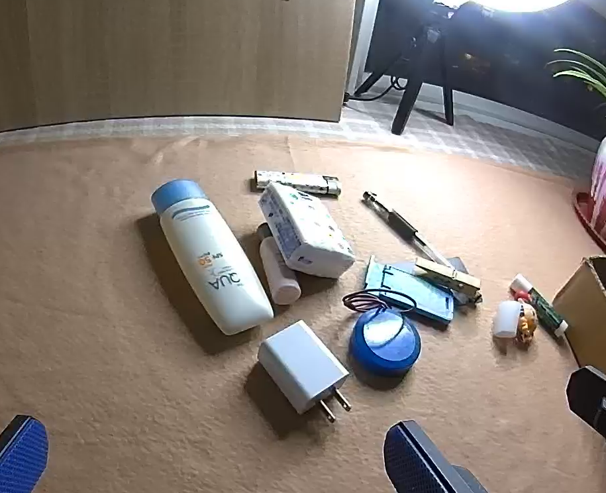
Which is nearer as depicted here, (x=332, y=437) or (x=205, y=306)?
(x=332, y=437)

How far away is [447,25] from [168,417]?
22.20 inches

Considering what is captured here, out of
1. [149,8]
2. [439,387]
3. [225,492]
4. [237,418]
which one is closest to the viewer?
[225,492]

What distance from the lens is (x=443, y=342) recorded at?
11.62 inches

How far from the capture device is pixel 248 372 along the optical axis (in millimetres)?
245

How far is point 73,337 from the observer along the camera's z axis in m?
0.23

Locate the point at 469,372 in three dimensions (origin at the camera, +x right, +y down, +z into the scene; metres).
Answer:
(0.129, 0.089, 0.281)

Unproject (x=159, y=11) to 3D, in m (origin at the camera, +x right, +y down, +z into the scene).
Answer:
(-0.145, -0.273, 0.388)

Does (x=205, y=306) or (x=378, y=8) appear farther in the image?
(x=378, y=8)

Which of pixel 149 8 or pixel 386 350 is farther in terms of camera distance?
pixel 149 8

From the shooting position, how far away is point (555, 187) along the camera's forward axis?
555 mm

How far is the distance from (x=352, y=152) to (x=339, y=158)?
0.03 meters

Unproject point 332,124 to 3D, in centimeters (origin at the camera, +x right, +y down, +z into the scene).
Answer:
(4.2, -15.7, 51.4)

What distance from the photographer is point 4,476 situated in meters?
0.06

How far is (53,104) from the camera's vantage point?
40.8 cm

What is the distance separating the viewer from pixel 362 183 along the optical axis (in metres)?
0.42

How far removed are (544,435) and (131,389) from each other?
1.001 feet

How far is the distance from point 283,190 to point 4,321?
0.23 m

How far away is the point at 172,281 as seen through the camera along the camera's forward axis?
28.4 centimetres

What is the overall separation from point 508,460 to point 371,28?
1.836 ft

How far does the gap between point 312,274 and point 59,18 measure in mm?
401

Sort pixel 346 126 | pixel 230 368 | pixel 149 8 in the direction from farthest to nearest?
pixel 346 126, pixel 149 8, pixel 230 368

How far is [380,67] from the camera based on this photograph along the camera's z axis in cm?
57.1
